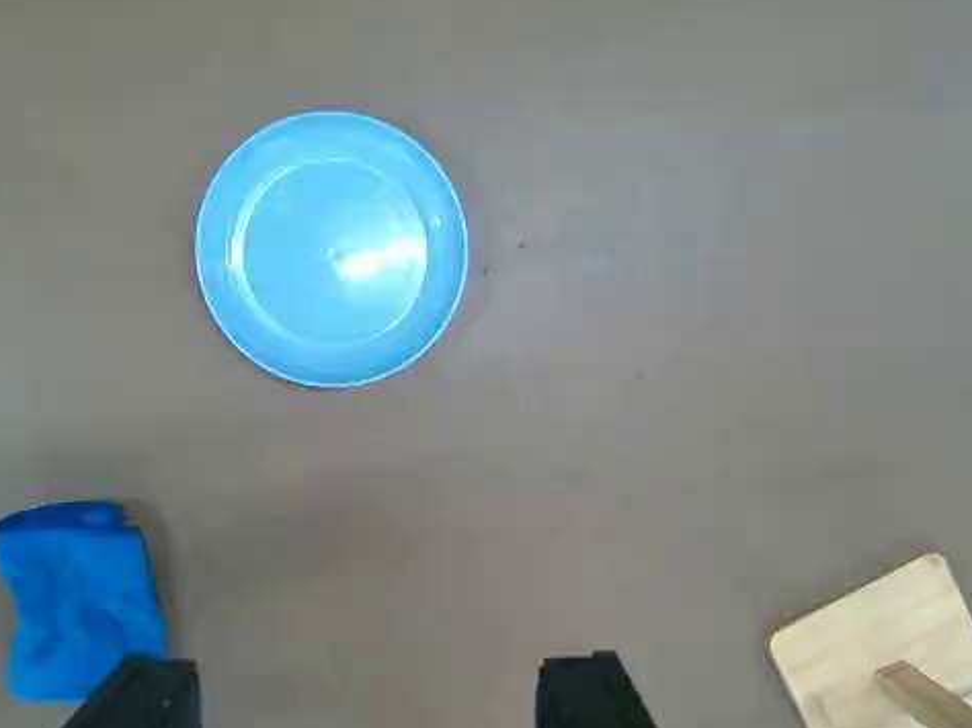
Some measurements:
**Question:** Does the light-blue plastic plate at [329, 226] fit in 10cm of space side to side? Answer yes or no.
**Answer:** no

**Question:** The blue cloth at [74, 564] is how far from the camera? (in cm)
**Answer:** 58.0cm

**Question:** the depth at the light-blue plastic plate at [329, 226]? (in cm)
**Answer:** 59.0cm

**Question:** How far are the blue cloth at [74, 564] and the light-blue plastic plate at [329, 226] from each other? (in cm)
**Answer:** 31.2cm

